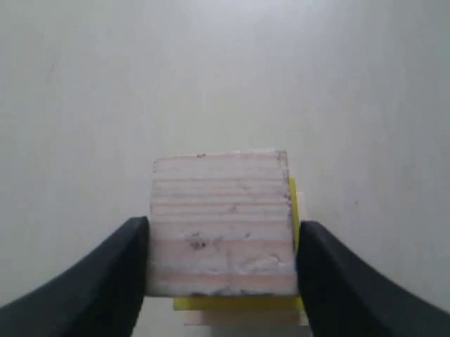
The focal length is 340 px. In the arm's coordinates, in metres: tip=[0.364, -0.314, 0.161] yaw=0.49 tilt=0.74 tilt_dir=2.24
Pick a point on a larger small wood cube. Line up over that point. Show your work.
Larger small wood cube: at (221, 225)
Going straight down, the gripper lands at: (228, 244)
Gap right in the image ≈ -0.001 m
Gap up in the image ≈ 0.006 m
Image right, in the arm's axes = (cos(yaw), sin(yaw)) = (cos(0.49), sin(0.49)) = (0.882, 0.471)
Image up, in the arm's axes = (-sin(yaw), cos(yaw)) = (-0.471, 0.882)
Move = gap right × image right + gap up × image up = -0.001 × (0.882, 0.471) + 0.006 × (-0.471, 0.882) = (-0.004, 0.005) m
New position = tip + move = (0.364, -0.314) + (-0.004, 0.005) = (0.360, -0.309) m
Length of the move = √((-0.004)² + 0.005²) = 0.006 m
Lined up already (within 0.02 m)? 0.006 < 0.02, so yes
